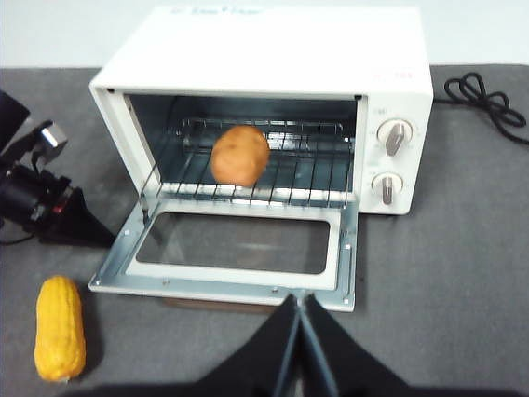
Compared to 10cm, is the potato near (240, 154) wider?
No.
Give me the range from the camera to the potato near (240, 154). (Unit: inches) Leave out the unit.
19.0
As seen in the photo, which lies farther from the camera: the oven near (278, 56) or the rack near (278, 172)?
rack
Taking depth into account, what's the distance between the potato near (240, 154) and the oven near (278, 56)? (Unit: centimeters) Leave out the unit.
11.6
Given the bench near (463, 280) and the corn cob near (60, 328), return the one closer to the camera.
corn cob
